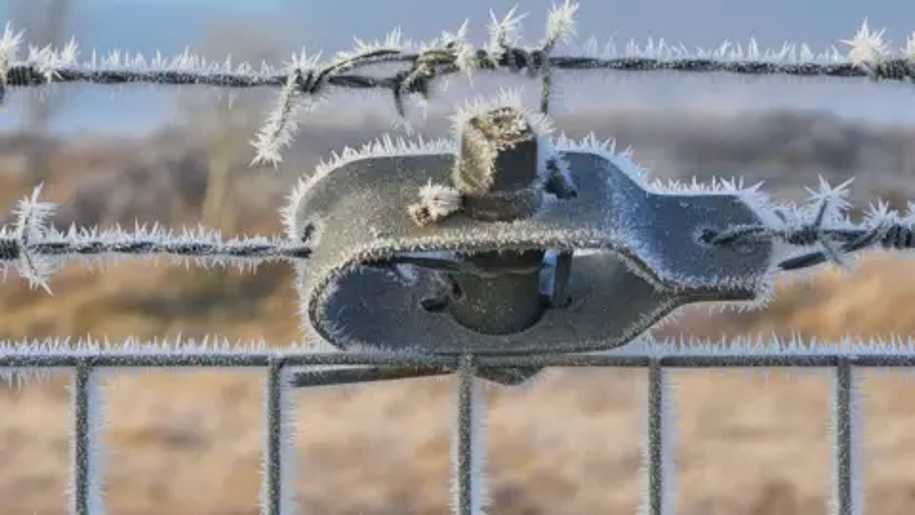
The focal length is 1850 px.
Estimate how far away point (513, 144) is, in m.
0.369
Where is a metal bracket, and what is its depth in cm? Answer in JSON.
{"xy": [508, 252], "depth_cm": 38.2}
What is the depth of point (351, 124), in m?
0.485
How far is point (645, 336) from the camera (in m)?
0.404
